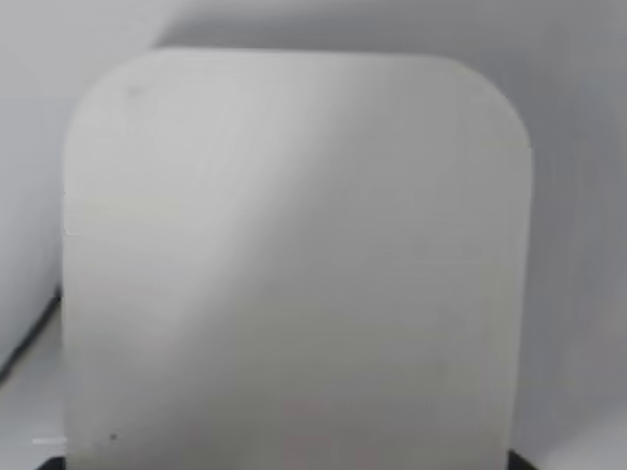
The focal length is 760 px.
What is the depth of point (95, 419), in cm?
10.4
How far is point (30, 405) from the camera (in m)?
0.140
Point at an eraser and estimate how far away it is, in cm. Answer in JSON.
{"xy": [290, 357], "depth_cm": 10.1}
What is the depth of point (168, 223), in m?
0.100
